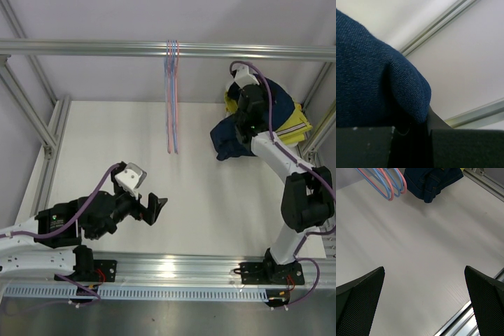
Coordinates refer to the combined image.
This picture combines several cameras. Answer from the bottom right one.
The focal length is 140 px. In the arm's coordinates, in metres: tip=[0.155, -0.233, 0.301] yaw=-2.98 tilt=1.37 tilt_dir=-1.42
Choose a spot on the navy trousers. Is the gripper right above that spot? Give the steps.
Navy trousers: at (433, 182)
Going straight down, the gripper lands at: (420, 304)
Offset right in the image ≈ 0.034 m
Offset up in the image ≈ 0.355 m
Image right, in the arm's axes = (cos(yaw), sin(yaw)) = (cos(-2.98), sin(-2.98)) = (-0.987, -0.161)
Image up, in the arm's axes = (-sin(yaw), cos(yaw)) = (0.161, -0.987)
Move = offset right * image right + offset up * image up = 0.034 * (-0.987, -0.161) + 0.355 * (0.161, -0.987) = (0.024, -0.356) m
New position = tip + move = (0.155, -0.233) + (0.024, -0.356) = (0.179, -0.589) m
Distance to move = sqrt(0.024^2 + (-0.356)^2) = 0.357 m
Lined up (within 0.02 m)? 0.357 >= 0.02, so no
